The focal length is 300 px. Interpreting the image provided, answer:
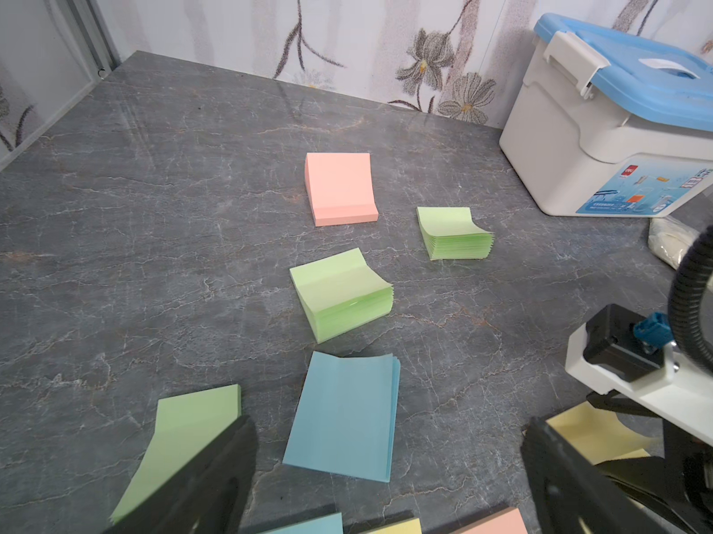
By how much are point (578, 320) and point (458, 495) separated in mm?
235

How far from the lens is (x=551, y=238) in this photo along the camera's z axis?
0.399 meters

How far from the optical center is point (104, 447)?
214mm

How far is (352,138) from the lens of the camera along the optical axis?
0.457 metres

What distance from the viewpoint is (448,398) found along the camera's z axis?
10.14 inches

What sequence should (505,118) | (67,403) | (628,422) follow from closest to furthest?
(67,403) → (628,422) → (505,118)

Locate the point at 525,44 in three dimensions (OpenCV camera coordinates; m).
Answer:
(0.297, -0.365, 0.492)

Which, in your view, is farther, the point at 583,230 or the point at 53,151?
the point at 583,230

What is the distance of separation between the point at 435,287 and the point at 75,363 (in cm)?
30.6

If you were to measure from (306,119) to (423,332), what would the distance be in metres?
0.353

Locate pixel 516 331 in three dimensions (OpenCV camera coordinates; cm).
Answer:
(17.3, 6.5, 30.5)

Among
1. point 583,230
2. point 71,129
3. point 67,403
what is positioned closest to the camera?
point 67,403

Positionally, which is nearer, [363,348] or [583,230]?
[363,348]

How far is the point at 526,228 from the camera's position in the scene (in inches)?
15.81

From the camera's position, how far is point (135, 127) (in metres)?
0.394

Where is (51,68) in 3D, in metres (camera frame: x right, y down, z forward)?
(-0.394, -0.243, 0.430)

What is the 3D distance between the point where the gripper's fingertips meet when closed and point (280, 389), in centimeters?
17.0

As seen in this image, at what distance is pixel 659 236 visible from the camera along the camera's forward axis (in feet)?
1.357

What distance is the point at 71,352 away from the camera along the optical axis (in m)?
0.243

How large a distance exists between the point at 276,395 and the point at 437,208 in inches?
10.84

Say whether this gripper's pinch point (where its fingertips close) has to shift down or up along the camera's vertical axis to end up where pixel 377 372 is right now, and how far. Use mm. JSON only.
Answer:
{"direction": "down", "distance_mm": 26}

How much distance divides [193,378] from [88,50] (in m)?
0.525

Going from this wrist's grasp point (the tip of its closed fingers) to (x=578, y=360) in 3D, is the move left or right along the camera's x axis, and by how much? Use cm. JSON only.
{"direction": "right", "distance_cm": 12.9}

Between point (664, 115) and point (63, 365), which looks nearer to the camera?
point (63, 365)

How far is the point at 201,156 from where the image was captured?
382mm

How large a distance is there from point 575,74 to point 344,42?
355mm

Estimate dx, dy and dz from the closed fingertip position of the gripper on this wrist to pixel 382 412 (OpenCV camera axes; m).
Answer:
(0.009, 0.047, 0.115)
